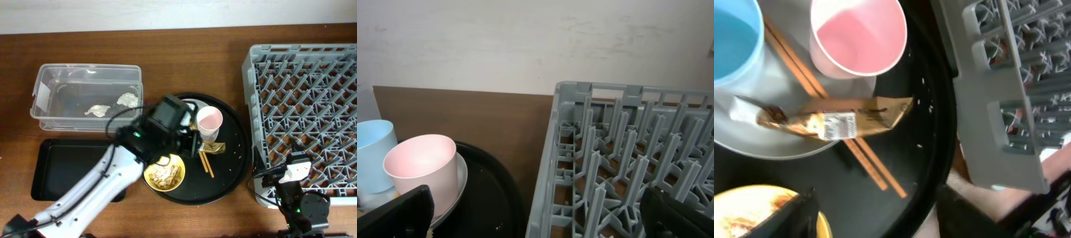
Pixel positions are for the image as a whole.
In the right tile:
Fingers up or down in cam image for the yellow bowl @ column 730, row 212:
down
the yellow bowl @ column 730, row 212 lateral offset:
14.0 cm left
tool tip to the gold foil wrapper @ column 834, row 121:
11.2 cm
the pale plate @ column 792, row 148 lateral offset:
8.6 cm left
